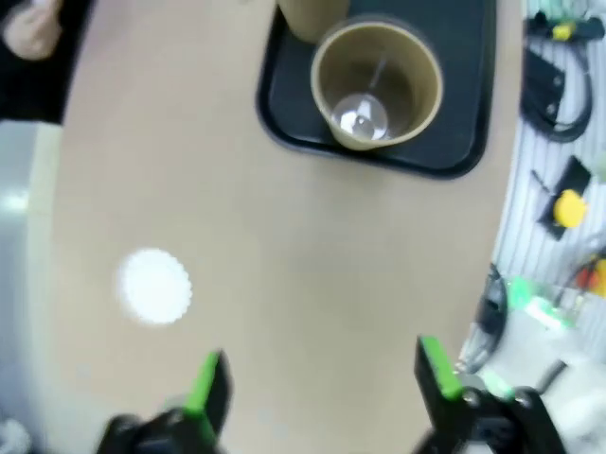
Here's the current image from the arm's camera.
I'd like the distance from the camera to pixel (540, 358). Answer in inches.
13.8 inches
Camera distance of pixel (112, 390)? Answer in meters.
0.417 meters
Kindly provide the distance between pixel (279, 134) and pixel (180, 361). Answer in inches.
12.0 inches
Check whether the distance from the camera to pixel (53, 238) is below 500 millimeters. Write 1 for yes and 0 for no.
1
